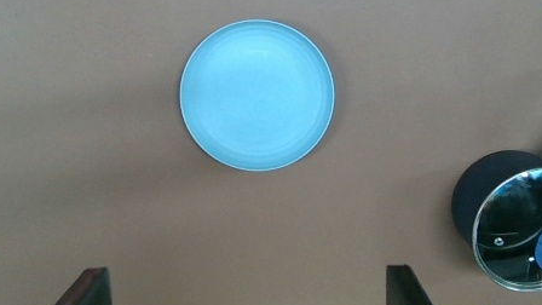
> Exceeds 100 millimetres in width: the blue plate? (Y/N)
Y
